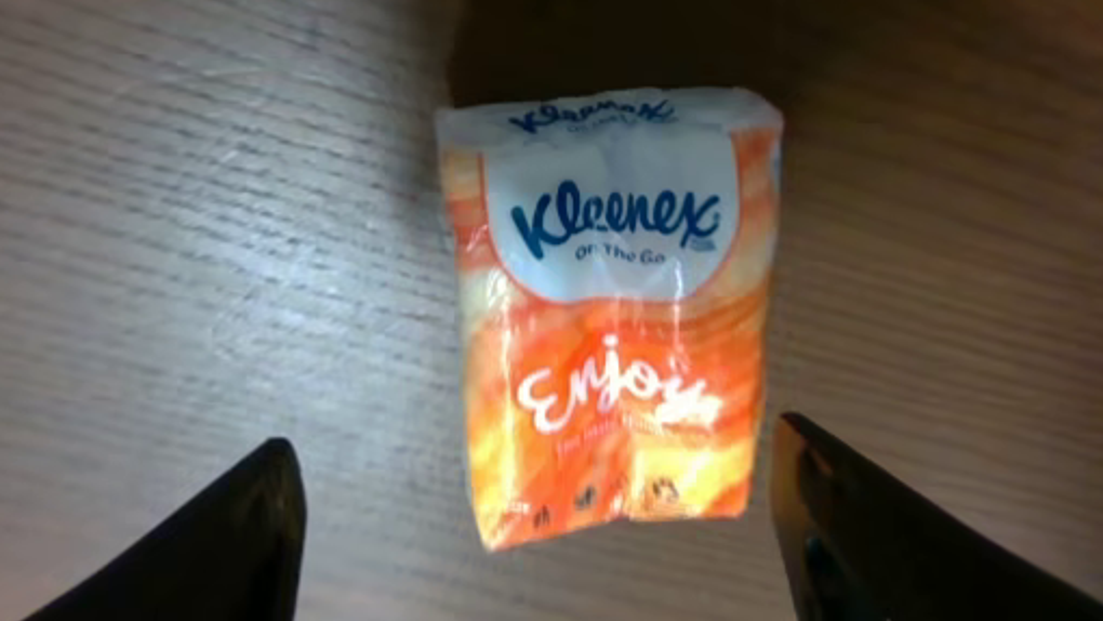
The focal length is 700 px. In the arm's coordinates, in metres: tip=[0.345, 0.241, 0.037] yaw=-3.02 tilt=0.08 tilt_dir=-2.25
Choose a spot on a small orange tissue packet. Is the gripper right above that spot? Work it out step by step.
Small orange tissue packet: at (613, 185)
Spot straight below the gripper: (510, 420)
Gap right in the picture ≈ 0.014 m
Gap up in the picture ≈ 0.039 m
Picture right, in the arm's axes = (cos(yaw), sin(yaw)) = (cos(-3.02), sin(-3.02)) = (-0.993, -0.121)
Picture up, in the arm's axes = (-sin(yaw), cos(yaw)) = (0.121, -0.993)
Move = gap right × picture right + gap up × picture up = 0.014 × (-0.993, -0.121) + 0.039 × (0.121, -0.993) = (-0.009, -0.040) m
Target = tip + move = (0.345, 0.241) + (-0.009, -0.040) = (0.336, 0.201) m
Length of the move = √((-0.009)² + (-0.040)²) = 0.041 m
Lined up (within 0.02 m)? 0.041 ≥ 0.02, so no
